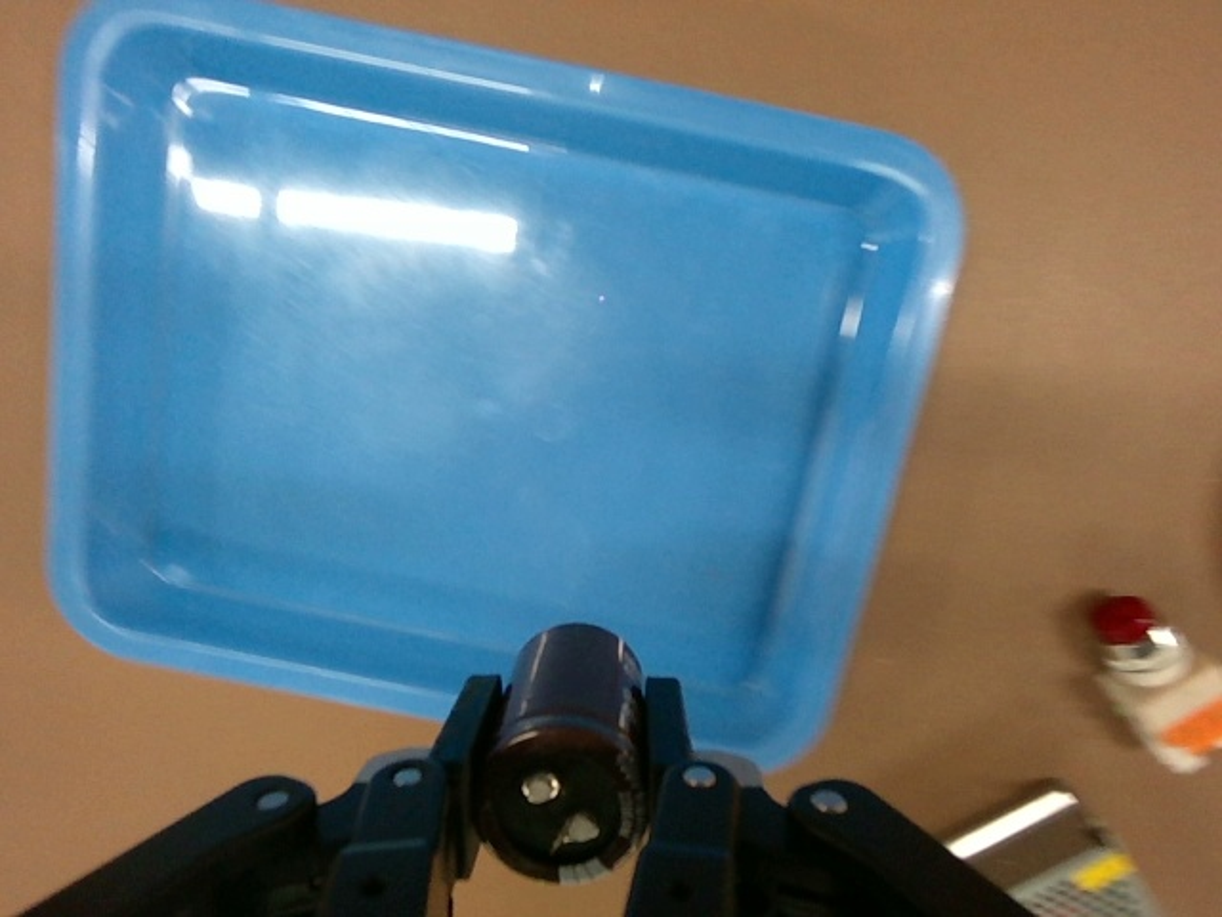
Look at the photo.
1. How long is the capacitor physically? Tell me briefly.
50 mm or so.
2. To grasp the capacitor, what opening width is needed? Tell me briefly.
Close to 28 mm.
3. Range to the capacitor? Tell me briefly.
Roughly 123 mm.
